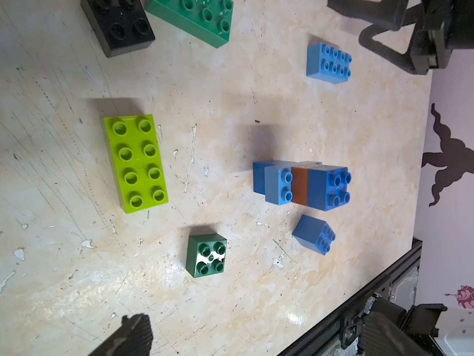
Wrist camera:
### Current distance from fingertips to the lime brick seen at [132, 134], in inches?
Measured from the fingertips, the lime brick seen at [132, 134] is 5.6 inches away.

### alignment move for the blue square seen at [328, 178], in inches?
In the wrist camera view, aligning the jaws with the blue square seen at [328, 178] takes a move of 2.4 inches right and 0.5 inches up.

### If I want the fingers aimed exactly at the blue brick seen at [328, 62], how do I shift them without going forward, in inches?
The alignment correction needed for the blue brick seen at [328, 62] in the gripper's frame is 3.5 inches right and 3.6 inches up.

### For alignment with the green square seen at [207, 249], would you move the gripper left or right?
To reach the green square seen at [207, 249], the hand has to go left.

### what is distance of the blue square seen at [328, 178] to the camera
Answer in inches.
The estimated depth of the blue square seen at [328, 178] from the camera is 7.6 inches.

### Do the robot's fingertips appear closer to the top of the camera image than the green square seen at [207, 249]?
No.

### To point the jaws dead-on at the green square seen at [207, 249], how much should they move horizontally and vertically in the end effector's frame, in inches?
To line the gripper up with the green square seen at [207, 249] in its own frame, it should move 1.7 inches left and 2.1 inches down.

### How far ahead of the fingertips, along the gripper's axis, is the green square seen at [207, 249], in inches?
In the gripper's forward direction, the gap from the tips to the green square seen at [207, 249] measures 4.4 inches.

